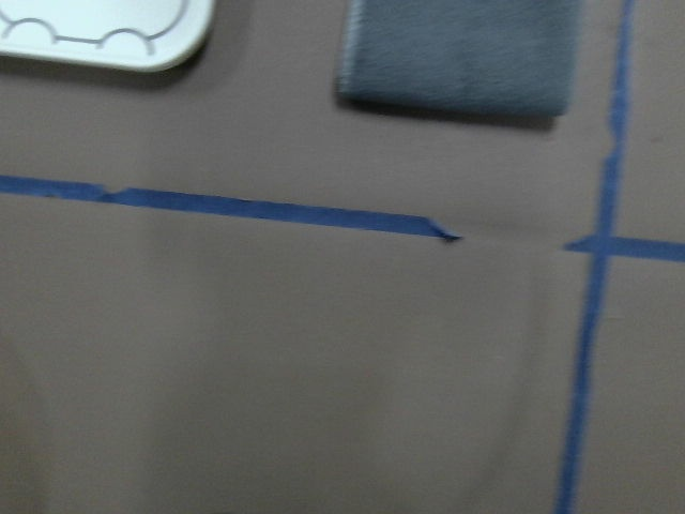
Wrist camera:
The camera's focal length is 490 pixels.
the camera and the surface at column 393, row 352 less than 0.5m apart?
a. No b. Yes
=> b
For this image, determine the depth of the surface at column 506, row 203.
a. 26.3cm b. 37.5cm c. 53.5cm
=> a
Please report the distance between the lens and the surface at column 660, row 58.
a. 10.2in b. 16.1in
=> a
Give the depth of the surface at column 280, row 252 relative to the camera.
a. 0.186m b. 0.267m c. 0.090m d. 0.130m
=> b
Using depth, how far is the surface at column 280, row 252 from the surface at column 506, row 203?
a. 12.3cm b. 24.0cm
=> a
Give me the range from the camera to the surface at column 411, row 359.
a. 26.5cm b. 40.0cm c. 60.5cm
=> a
